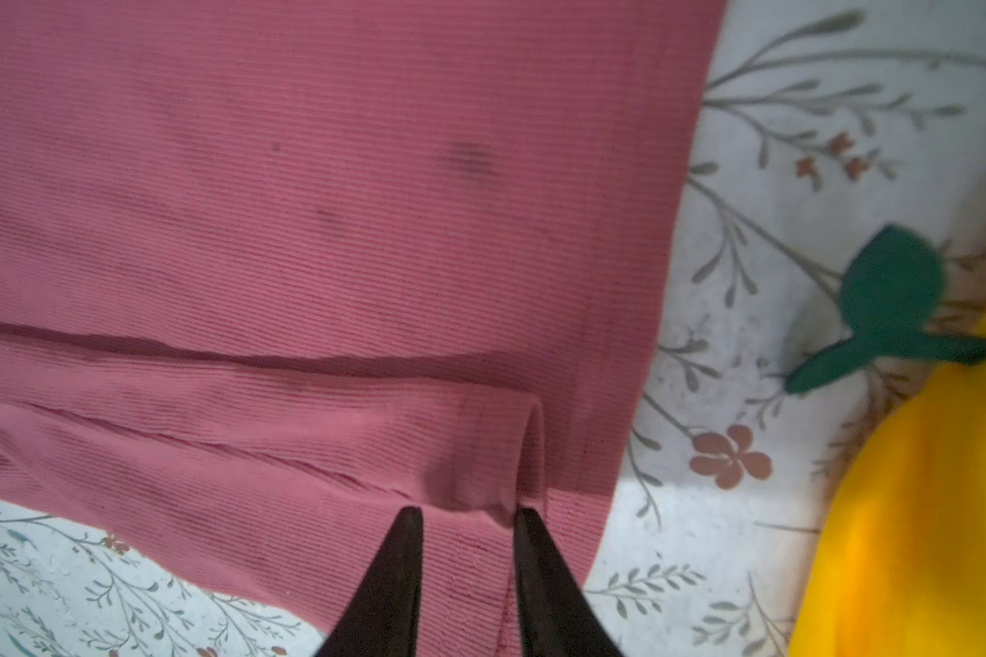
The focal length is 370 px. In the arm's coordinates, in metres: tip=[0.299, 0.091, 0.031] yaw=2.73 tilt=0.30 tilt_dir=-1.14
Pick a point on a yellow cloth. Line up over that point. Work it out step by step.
Yellow cloth: at (901, 596)
Going straight down, the gripper lands at: (484, 481)
Gap right in the image ≈ 0.097 m
Gap up in the image ≈ -0.001 m
Image right, in the arm's axes = (cos(yaw), sin(yaw)) = (cos(2.73), sin(2.73)) = (-0.916, 0.400)
Image up, in the arm's axes = (-sin(yaw), cos(yaw)) = (-0.400, -0.916)
Move = gap right × image right + gap up × image up = 0.097 × (-0.916, 0.400) + (-0.001) × (-0.400, -0.916) = (-0.088, 0.040) m
Target = tip + move = (0.299, 0.091) + (-0.088, 0.040) = (0.211, 0.131) m
Distance to move = √((-0.088)² + 0.040²) = 0.097 m
Already lined up (within 0.02 m)? 0.097 ≥ 0.02, so no
